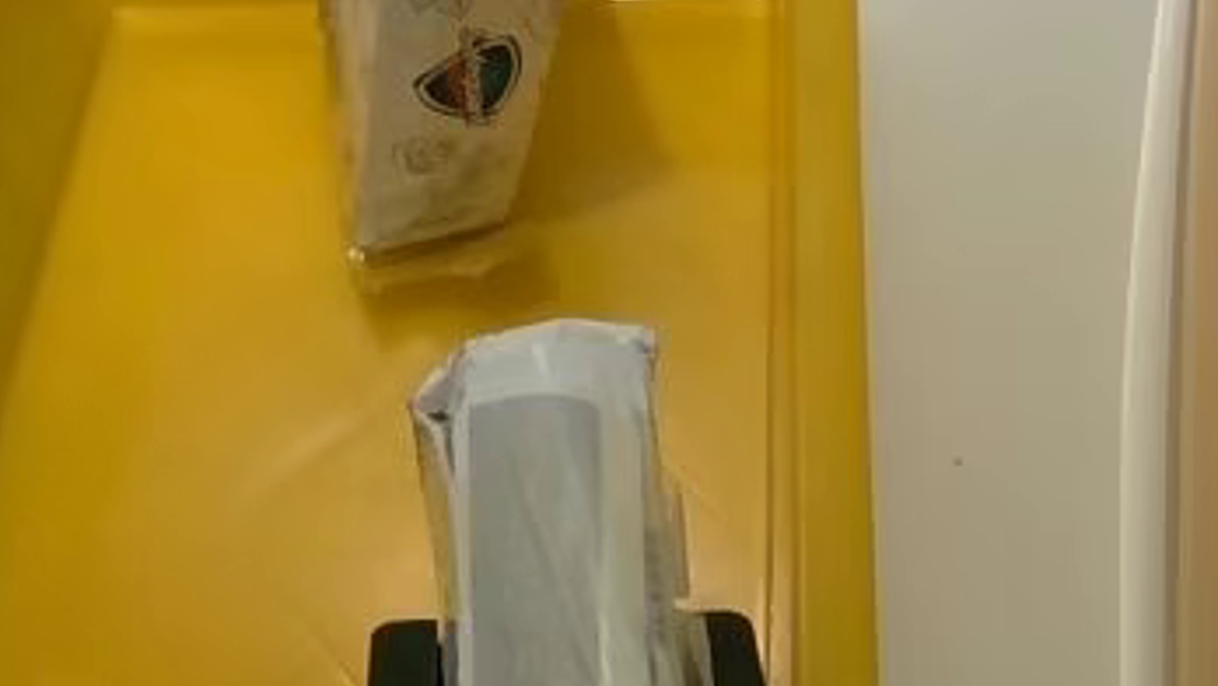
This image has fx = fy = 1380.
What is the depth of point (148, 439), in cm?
27.9
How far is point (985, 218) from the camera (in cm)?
28.4
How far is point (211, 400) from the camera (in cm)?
28.1
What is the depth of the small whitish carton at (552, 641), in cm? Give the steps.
Physical size ≈ 3.0 cm
Edges: (447, 642), (706, 640)
Size in pixels = √((706 − 447)² + (642 − 640)²) = 259 px
Distance = focal length × physical size / size in pixels = 1380 × 3.0 / 259 = 16.0 cm
